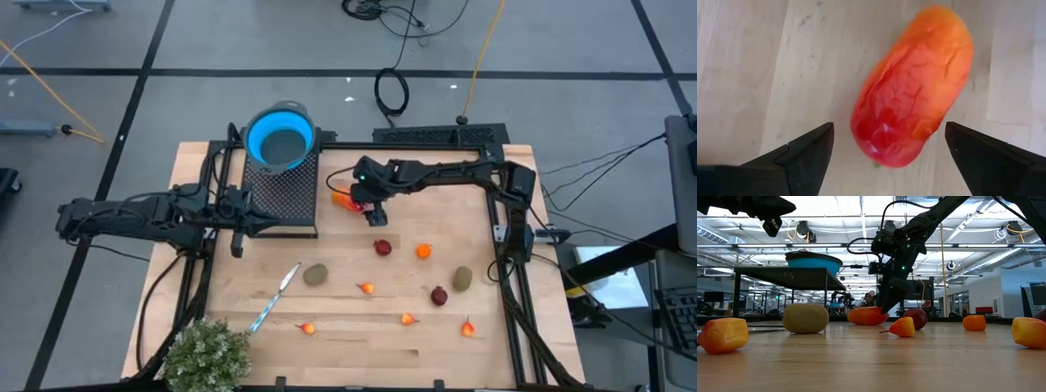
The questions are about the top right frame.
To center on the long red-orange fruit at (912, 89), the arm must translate right.
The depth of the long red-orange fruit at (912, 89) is 10 cm.
